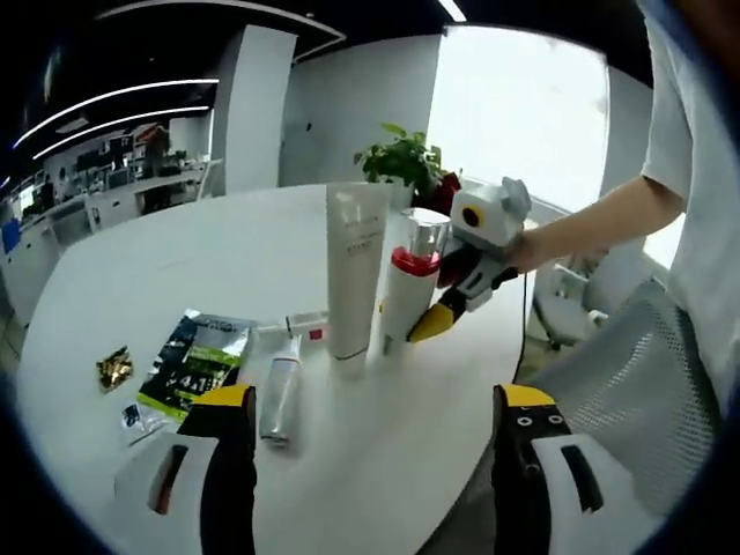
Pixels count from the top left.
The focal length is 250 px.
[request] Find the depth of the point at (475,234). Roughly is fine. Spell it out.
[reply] Twenty-four centimetres.
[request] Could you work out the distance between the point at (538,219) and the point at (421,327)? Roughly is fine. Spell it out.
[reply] Two hundred twenty-three centimetres.
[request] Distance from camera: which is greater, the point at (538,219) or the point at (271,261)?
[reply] The point at (538,219).
